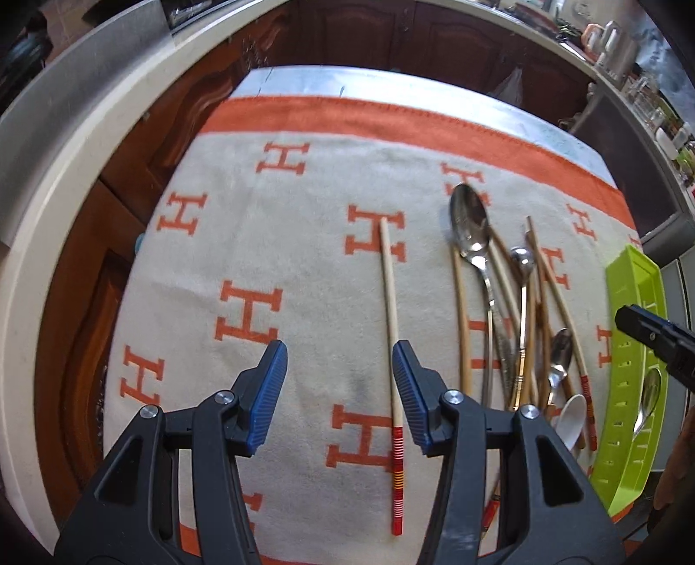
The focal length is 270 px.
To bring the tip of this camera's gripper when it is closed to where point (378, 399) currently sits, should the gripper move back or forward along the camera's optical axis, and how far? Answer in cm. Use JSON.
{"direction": "forward", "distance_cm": 2.8}

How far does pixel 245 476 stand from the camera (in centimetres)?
13.4

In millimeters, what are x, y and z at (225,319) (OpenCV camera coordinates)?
(-81, 33, 175)

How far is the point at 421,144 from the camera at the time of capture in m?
0.243

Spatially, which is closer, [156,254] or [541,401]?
[541,401]

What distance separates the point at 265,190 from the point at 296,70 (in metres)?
0.252

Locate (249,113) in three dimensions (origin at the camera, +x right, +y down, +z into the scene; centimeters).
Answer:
(-10.7, -18.8, 26.1)

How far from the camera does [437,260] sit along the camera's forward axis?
0.642ft

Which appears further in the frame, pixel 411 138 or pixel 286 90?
pixel 286 90

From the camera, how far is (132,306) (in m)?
0.175

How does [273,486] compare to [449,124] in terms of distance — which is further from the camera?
[449,124]

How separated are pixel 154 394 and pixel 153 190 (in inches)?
9.83

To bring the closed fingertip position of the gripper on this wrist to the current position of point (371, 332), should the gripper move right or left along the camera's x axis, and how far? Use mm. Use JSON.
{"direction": "right", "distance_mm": 20}

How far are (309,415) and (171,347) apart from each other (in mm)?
112

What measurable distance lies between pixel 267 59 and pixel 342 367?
0.659 m

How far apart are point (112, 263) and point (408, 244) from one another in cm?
30.7

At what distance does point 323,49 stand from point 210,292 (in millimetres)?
906

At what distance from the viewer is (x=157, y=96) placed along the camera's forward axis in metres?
0.196

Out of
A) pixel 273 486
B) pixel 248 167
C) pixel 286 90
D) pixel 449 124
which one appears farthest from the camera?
pixel 286 90

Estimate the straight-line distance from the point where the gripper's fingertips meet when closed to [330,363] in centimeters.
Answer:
4.4

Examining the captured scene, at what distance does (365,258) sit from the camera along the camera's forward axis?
0.639 ft

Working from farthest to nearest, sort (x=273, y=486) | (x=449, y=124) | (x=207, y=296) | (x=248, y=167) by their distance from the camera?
(x=449, y=124)
(x=248, y=167)
(x=207, y=296)
(x=273, y=486)

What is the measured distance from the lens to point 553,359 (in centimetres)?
15.4

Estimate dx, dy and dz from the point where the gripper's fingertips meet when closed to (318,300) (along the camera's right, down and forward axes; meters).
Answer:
(-0.015, -0.016, 0.052)

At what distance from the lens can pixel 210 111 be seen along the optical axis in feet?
1.119

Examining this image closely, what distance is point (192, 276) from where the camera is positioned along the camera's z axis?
0.186 meters

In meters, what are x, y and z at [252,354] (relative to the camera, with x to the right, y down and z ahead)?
(-0.060, 0.055, 0.167)
